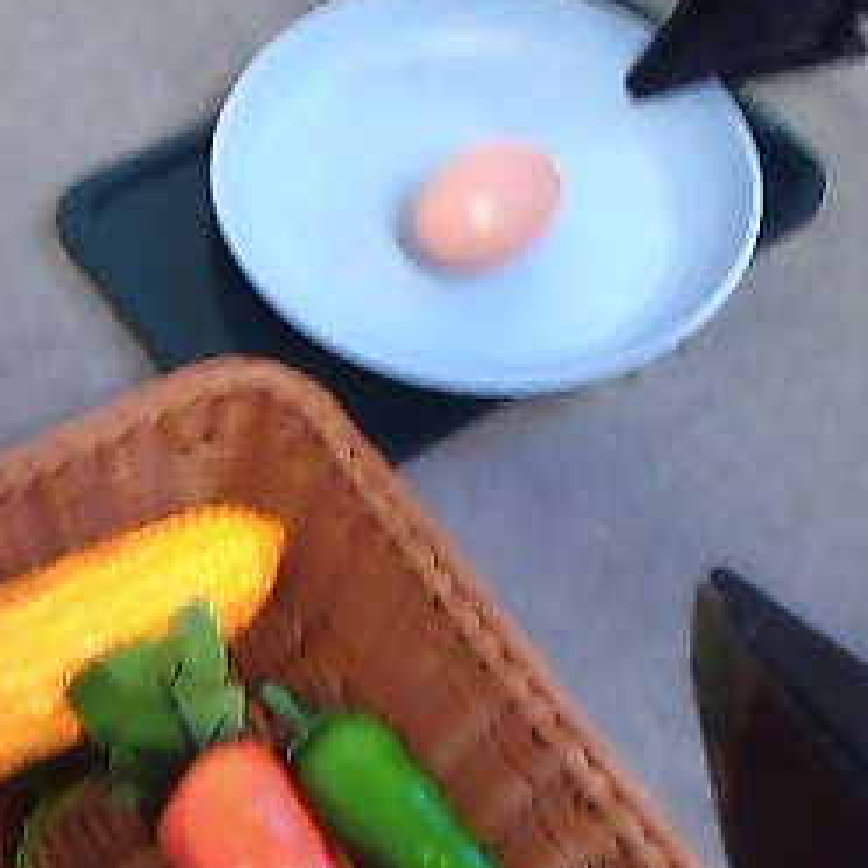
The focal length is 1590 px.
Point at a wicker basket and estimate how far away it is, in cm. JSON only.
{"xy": [344, 453], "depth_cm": 47.4}
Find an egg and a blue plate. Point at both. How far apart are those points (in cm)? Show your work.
Egg: at (484, 204), depth ≈ 59.7 cm
Blue plate: at (344, 117), depth ≈ 65.1 cm
Difference in the image plane ≈ 6.5 cm
Depth difference = 65.1 − 59.7 = 5.4 cm
Straight-line distance = √(difference in the image plane² + depth difference²) = √(6.5² + 5.4²) = 8.5 cm
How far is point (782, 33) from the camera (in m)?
0.621
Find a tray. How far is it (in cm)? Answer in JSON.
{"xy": [134, 243], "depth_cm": 60.0}
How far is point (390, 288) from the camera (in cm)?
59.5
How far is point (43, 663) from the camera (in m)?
0.429
